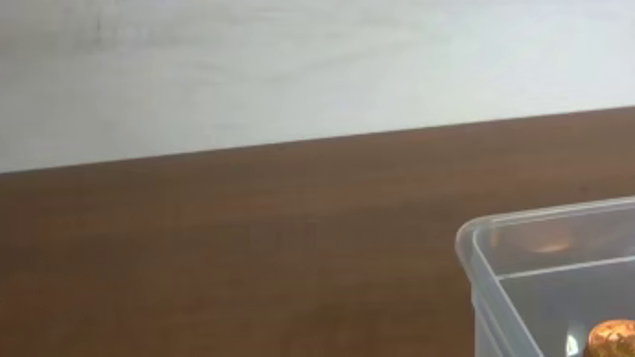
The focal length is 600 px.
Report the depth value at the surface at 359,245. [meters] about 0.448 m
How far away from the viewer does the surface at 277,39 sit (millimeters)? about 586 mm
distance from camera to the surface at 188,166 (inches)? about 23.5 in
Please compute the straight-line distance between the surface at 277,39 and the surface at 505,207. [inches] about 10.6 in
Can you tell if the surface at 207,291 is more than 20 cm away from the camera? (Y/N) Y
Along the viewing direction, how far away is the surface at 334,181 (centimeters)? about 54.4 cm
